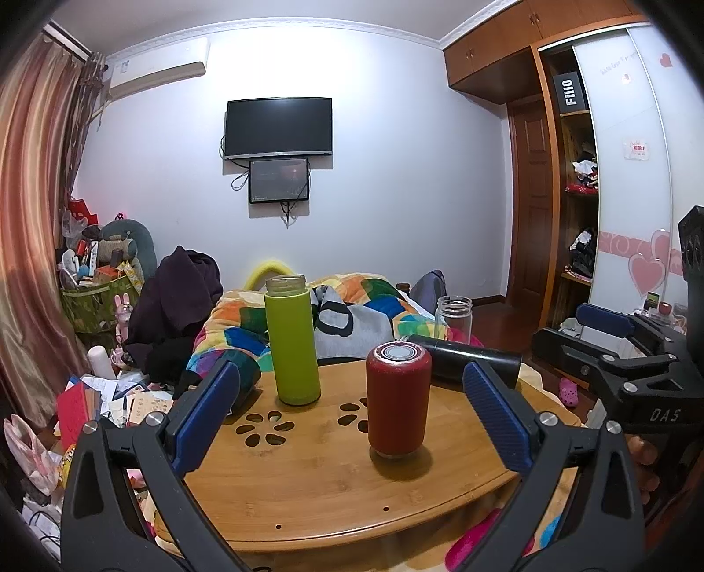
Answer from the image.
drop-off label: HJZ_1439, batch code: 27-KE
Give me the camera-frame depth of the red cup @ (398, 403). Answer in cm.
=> 21.9 cm
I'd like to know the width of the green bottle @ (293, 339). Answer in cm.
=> 6.0 cm
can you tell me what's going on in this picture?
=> a black gripper with blue pads reaches toward a few bottles and containers on a small table in a cluttered bedroom.
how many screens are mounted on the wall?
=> there are two screens on the wall.
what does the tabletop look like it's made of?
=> wood or bamboo
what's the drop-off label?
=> HJZ_1439
